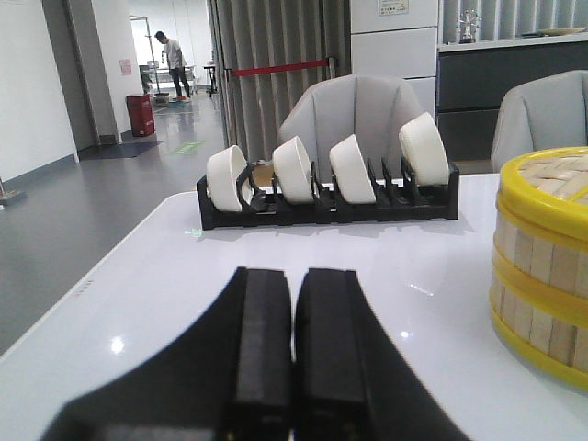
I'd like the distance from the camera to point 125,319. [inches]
19.4 inches
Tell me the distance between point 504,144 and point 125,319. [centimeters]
82.3 centimeters
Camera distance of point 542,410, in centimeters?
33.3 centimeters
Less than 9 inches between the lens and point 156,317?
No
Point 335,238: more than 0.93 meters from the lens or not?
No
